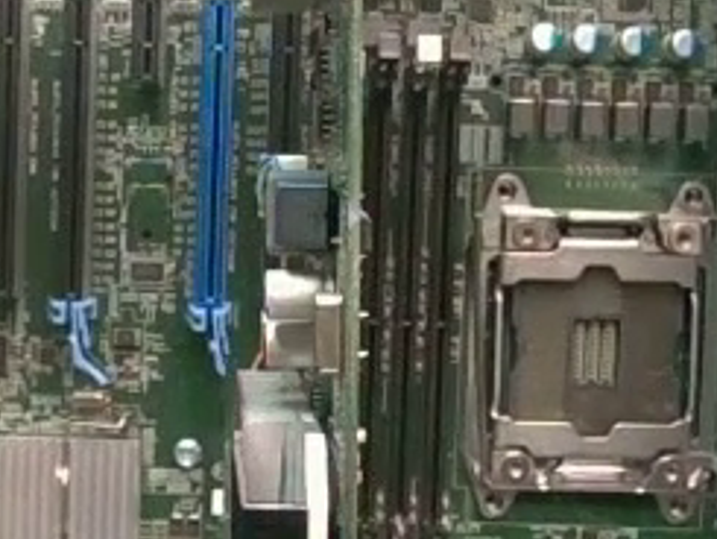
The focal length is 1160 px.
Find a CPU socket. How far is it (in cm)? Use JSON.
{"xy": [580, 355], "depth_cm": 34.4}
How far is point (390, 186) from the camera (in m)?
0.343
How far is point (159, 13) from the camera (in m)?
0.340
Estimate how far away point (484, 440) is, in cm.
34.5
